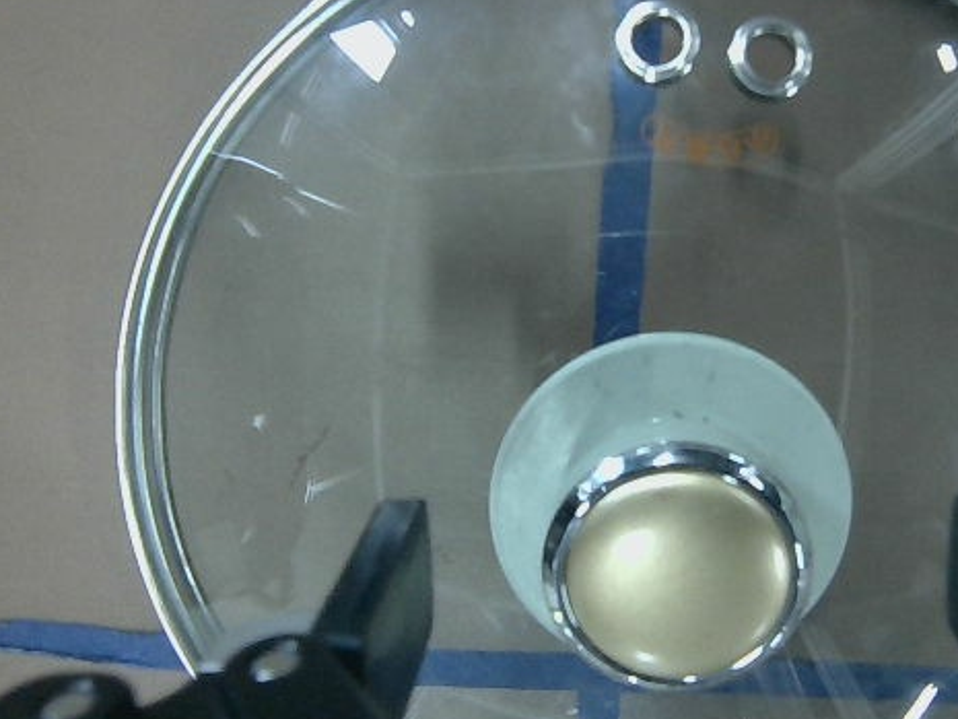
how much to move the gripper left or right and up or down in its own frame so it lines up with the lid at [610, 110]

Move 0.015 m left and 0.068 m up.

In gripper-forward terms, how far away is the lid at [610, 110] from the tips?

About 0.070 m.

